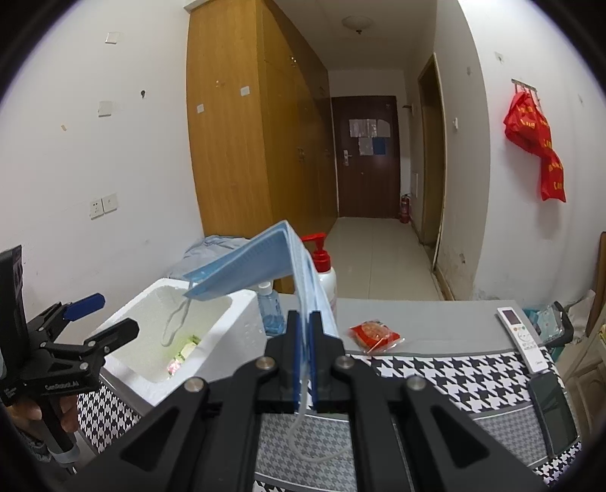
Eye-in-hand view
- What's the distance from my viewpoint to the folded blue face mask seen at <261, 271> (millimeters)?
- approximately 159 mm
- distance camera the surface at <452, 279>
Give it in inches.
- approximately 57.6 in
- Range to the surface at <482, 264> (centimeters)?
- approximately 102.8 cm
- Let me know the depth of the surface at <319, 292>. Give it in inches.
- approximately 4.8 in
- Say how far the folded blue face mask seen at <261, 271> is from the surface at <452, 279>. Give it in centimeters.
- approximately 173.5 cm
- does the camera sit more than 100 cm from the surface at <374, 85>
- yep
